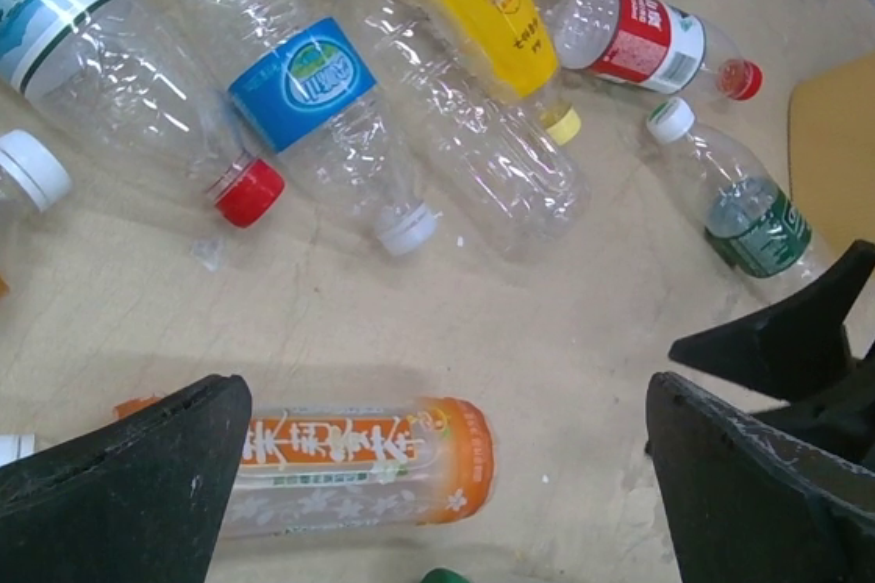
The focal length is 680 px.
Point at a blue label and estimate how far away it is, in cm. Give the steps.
Position in the image: (310, 77)
Endpoints: (249, 120), (354, 48)
Size in pixels = √((354 − 249)² + (120 − 48)²) = 127 px
Actual size ≈ 6.1 cm
Depth = focal length × actual size ÷ size in pixels = 680 × 6.1 ÷ 127 = 32.7 cm
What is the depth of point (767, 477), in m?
0.089
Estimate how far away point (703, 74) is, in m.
0.513
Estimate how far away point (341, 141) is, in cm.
32.5
